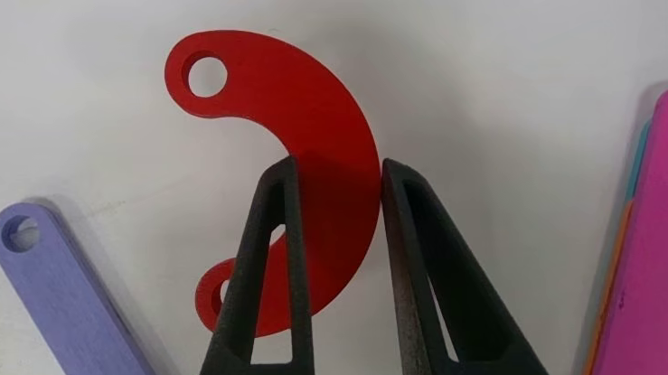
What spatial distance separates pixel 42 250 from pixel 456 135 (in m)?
0.118

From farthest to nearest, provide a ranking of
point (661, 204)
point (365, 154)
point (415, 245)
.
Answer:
1. point (661, 204)
2. point (365, 154)
3. point (415, 245)

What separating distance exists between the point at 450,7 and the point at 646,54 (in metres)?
0.057

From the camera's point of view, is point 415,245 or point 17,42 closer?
point 415,245

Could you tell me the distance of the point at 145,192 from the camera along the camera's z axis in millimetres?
162

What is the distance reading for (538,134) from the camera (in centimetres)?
16.7

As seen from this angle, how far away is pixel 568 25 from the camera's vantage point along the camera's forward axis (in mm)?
173

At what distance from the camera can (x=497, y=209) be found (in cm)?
16.3

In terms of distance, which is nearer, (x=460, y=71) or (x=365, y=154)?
(x=365, y=154)

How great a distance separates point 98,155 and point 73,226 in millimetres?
21

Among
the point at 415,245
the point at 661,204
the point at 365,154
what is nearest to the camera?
the point at 415,245

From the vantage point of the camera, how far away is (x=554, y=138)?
0.167 metres

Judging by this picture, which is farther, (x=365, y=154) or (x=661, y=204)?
(x=661, y=204)

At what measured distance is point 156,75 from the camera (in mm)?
167

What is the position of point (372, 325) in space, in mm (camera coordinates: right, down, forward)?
(10, 37, 157)

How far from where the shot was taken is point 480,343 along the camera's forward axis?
0.292 ft

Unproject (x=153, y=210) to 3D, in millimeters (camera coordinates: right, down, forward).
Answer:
(-51, 6, 161)

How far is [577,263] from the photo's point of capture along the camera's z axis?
0.161 metres

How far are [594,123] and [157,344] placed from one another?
136 mm

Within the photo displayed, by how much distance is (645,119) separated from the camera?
169 mm

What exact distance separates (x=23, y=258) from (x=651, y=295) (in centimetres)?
16.3

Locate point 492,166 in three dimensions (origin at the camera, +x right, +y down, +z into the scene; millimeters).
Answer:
(44, -6, 165)
